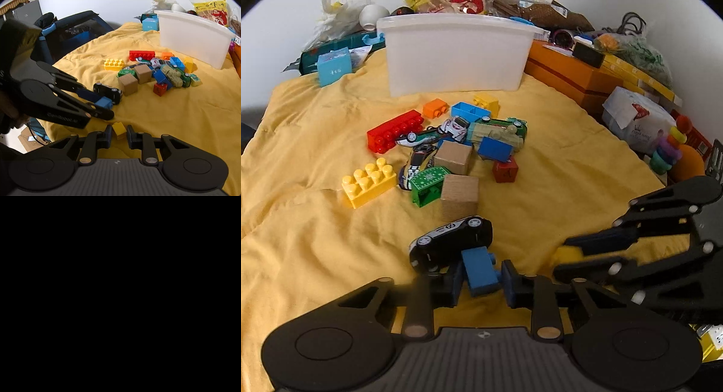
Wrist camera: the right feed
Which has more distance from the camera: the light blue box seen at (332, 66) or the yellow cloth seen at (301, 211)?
the light blue box
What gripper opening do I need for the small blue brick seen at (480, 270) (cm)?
1.8 centimetres
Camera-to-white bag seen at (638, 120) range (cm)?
28.9 centimetres
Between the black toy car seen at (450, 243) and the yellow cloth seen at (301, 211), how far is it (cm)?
14.5 centimetres
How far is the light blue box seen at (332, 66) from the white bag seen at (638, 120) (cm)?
60.0 centimetres
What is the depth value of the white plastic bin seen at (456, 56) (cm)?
28.1 centimetres
